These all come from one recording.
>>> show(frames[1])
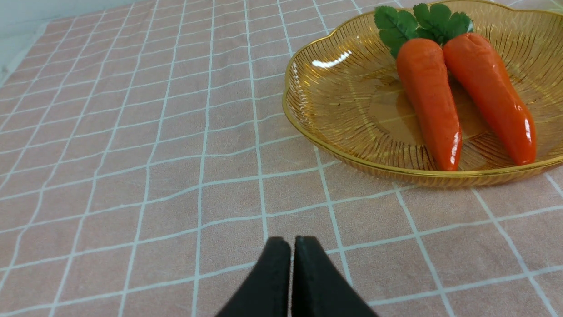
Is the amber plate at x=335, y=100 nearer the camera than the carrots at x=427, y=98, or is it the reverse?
the carrots
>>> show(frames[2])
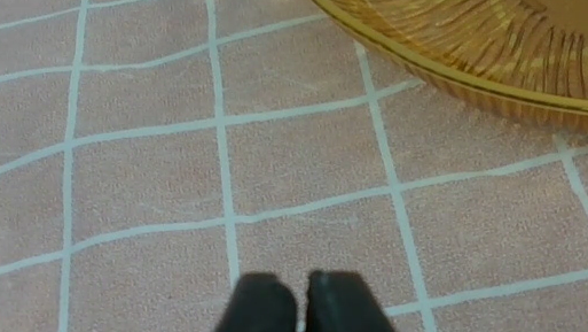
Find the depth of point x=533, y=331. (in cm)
25.5 centimetres
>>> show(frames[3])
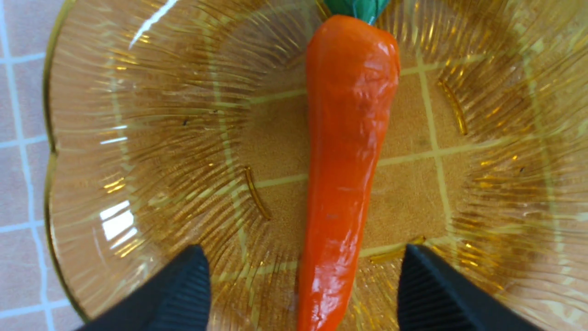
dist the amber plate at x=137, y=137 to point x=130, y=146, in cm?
0.5 centimetres
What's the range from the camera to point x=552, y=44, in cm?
17.8 centimetres
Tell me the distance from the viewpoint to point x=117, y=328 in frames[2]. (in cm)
27.5 centimetres
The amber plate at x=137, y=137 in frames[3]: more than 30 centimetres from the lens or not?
no
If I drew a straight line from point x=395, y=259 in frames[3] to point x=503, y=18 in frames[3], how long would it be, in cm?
11.6 centimetres
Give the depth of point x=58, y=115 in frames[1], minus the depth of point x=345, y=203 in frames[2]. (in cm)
16.7 centimetres
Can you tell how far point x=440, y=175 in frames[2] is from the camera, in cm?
29.2 centimetres
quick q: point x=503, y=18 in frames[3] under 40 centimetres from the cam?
yes
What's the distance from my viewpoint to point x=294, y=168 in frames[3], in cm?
19.0 centimetres
